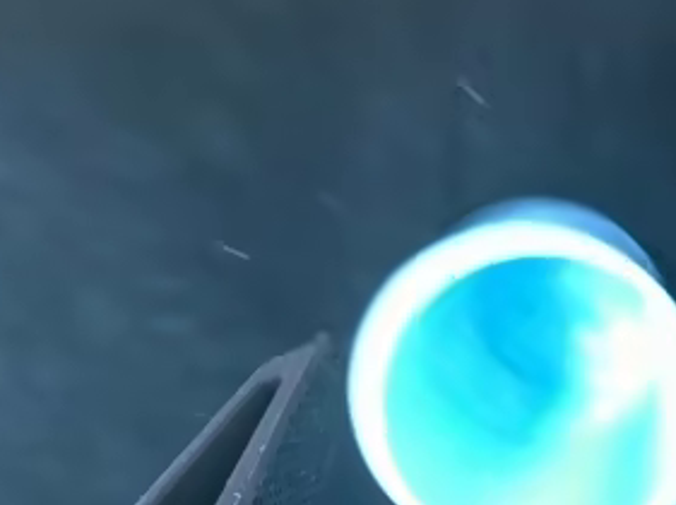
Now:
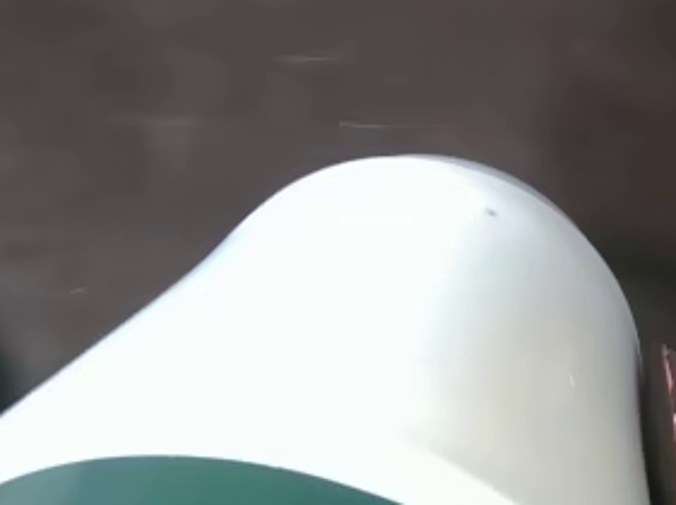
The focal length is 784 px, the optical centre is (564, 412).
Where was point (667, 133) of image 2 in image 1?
[42, 197]
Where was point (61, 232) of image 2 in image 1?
out of view
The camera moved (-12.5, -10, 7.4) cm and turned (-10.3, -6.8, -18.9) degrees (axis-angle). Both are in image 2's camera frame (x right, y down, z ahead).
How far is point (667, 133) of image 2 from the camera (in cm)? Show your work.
In image 1: (42, 197)
Lens distortion: too large to triangulate
Depth ~ 17.5 cm
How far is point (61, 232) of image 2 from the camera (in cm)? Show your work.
In image 1: out of view, so can't triangulate
Depth ~ 23.4 cm
